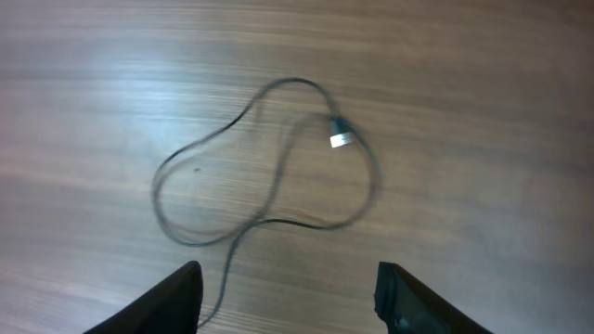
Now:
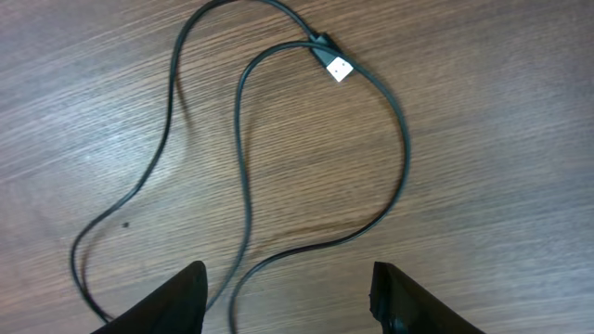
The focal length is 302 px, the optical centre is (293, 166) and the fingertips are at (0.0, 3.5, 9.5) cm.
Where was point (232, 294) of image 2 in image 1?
[238, 236]
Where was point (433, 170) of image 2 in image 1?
[380, 212]
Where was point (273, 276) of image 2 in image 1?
[266, 233]
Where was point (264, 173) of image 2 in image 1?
[286, 174]
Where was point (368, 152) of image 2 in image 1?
[348, 187]
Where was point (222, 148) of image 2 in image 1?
[270, 151]
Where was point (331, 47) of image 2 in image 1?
[348, 124]
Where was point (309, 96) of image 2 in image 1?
[327, 143]
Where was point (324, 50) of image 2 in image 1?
[343, 124]
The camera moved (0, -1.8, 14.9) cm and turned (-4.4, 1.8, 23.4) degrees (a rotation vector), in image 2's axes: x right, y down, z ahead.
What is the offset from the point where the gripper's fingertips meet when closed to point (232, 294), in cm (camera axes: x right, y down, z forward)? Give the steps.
In image 1: (238, 236)
Lens distortion: small
With the camera's turn undone = (238, 236) rotated by (4.4, -1.8, -23.4) degrees = (257, 230)
Disparity in y = 230 - 294 = -64 px
Pixels from centre = 230 - 166 = 64 px
Depth = (focal length * move down - pixels from centre * move ahead) / disparity = (302 * (-1.8) - 64 * 14.9) / (-64) = (-543.6 - 953.6) / (-64) = -1497.2 / (-64) = 23.4 cm
Right of the camera = (x - centre x) * depth / focal length = (232 - 293) * 23.4 / 302 = -4.7 cm
Down from the camera = (y - centre y) * depth / focal length = (294 - 166) * 23.4 / 302 = 9.9 cm
Offset = (right, down, depth) - fingertips = (-4.7, 9.9, 23.4) - (0.0, 3.5, 9.5) = (-4.7, 6.4, 13.9) cm
Between the fingers? no
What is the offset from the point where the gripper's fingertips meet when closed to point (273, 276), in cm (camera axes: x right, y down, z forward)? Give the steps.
In image 1: (266, 233)
Lens distortion: small
With the camera's turn undone = (266, 233) rotated by (4.4, -1.8, -23.4) degrees = (281, 217)
Disparity in y = 217 - 276 = -59 px
Pixels from centre = 217 - 166 = 51 px
Depth = (focal length * move down - pixels from centre * move ahead) / disparity = (302 * (-1.8) - 51 * 14.9) / (-59) = (-543.6 - 759.9) / (-59) = -1303.5 / (-59) = 22.1 cm
Right of the camera = (x - centre x) * depth / focal length = (273 - 293) * 22.1 / 302 = -1.5 cm
Down from the camera = (y - centre y) * depth / focal length = (276 - 166) * 22.1 / 302 = 8.0 cm
Offset = (right, down, depth) - fingertips = (-1.5, 8.0, 22.1) - (0.0, 3.5, 9.5) = (-1.5, 4.5, 12.6) cm
Between the fingers? no
